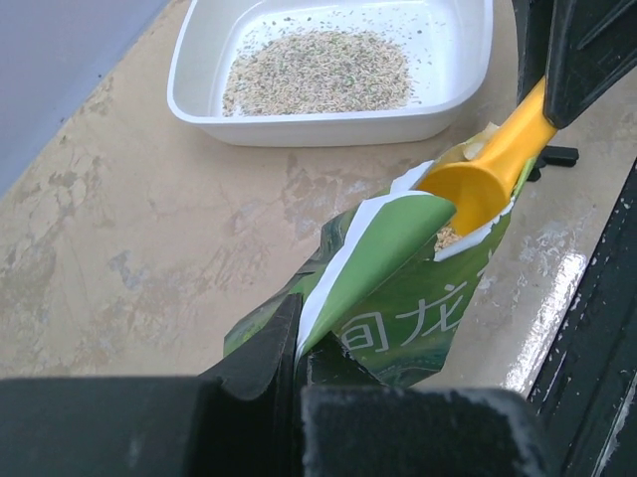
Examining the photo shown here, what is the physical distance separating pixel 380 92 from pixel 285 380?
453 mm

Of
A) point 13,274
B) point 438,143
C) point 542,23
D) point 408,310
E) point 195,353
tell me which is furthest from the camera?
point 13,274

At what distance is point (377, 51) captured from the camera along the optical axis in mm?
498

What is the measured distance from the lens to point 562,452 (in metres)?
0.312

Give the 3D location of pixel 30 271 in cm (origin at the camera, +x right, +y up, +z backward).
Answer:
(-38.1, -3.9, -49.6)

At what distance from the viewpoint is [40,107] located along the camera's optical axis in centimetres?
57.8

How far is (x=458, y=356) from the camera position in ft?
1.174

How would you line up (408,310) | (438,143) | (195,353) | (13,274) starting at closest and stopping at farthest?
(408,310) → (195,353) → (438,143) → (13,274)

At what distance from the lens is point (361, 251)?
0.106 metres

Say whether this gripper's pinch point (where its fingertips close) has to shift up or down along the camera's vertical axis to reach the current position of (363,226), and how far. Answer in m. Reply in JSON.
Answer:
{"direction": "up", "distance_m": 0.029}

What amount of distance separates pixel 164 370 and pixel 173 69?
1.137ft

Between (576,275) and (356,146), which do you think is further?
(356,146)

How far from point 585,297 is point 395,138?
0.794 feet

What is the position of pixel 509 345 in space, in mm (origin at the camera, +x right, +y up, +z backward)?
(168, -95, -352)

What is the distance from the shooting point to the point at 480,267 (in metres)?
0.182

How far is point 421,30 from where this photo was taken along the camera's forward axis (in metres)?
0.499

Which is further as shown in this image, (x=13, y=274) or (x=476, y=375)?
(x=13, y=274)

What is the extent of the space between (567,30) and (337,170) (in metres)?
0.292

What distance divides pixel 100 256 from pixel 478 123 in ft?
1.583

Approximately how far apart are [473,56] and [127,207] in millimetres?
449

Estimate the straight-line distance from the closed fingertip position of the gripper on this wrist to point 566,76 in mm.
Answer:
166

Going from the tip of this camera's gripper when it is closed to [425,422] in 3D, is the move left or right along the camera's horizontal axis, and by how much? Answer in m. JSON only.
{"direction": "right", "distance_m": 0.016}

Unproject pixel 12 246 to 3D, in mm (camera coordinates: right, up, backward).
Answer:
(-422, -7, -517)

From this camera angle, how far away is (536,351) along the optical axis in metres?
0.346

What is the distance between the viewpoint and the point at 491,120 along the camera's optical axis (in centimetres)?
43.7

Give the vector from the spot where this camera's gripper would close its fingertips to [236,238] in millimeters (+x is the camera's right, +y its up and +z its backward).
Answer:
(-94, 29, -303)

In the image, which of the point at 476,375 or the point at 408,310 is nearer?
the point at 408,310
